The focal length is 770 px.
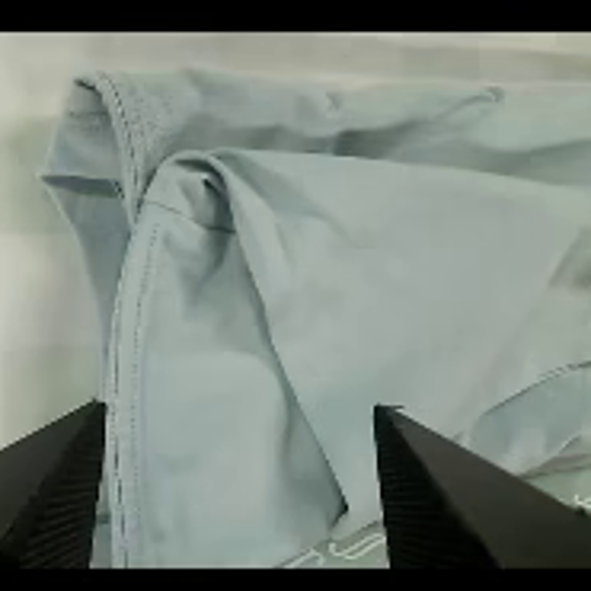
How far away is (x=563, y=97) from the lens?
34.3 centimetres

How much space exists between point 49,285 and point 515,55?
0.216 meters

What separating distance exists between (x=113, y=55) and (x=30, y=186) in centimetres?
5.3

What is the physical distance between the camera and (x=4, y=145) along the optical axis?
0.805 feet

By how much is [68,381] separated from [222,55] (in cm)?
12.8

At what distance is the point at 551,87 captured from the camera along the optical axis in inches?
13.46

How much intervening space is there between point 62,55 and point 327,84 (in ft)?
0.326

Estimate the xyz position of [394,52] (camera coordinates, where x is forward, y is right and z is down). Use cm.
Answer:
(30.7, 3.9, -9.6)

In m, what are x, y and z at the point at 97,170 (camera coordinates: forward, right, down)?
(0.256, -0.067, -0.042)

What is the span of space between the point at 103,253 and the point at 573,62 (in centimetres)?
22.4

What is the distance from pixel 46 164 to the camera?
251 millimetres

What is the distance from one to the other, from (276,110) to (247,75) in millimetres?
16

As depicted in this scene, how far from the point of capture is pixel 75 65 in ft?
0.831

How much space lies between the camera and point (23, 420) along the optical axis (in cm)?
25.9

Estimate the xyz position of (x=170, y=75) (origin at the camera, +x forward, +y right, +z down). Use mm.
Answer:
(261, -42, -75)

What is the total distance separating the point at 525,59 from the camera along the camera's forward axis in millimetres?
336

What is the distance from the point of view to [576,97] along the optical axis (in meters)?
0.346

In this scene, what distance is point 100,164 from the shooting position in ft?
0.841
